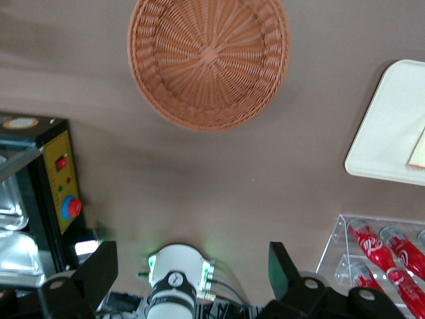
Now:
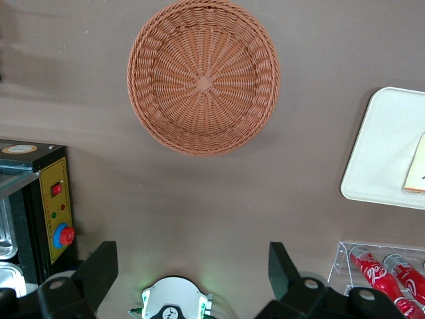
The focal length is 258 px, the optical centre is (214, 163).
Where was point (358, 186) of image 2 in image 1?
[362, 162]
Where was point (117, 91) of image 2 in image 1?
[117, 62]
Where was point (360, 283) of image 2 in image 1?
[356, 252]
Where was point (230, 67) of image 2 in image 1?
[237, 37]
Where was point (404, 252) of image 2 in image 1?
[400, 224]
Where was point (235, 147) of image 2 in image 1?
[240, 122]
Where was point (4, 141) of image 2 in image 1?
[4, 115]
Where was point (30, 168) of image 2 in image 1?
[34, 144]
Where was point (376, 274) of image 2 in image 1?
[372, 246]
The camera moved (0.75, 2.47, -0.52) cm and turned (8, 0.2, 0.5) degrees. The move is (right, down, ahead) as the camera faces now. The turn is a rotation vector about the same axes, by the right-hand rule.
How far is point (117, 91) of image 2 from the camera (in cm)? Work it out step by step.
Same point in image 1: (117, 62)
Lens distortion: small
Corrected for the turn = (117, 62) rotated by (-8, -0.2, -0.5) degrees = (119, 102)
Parallax in y = 102 - 91 = 11 px
Pixels from centre = 102 - 163 = -61 px
Depth = (focal length * move down - pixels from centre * move ahead) / parallax = (258 * 2.47 - (-61) * (-0.52)) / 11 = (637.26 - 31.72) / 11 = 605.54 / 11 = 55.0 cm
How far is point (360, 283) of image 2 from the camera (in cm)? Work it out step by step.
Same point in image 1: (356, 252)
Lens distortion: small
Corrected for the turn = (356, 252) rotated by (-8, -0.2, -0.5) degrees = (364, 293)
Parallax in y = 293 - 283 = 10 px
Pixels from centre = 293 - 163 = 130 px
Depth = (focal length * move down - pixels from centre * move ahead) / parallax = (258 * 2.47 - 130 * (-0.52)) / 10 = (637.26 - (-67.6)) / 10 = 704.86 / 10 = 70.5 cm
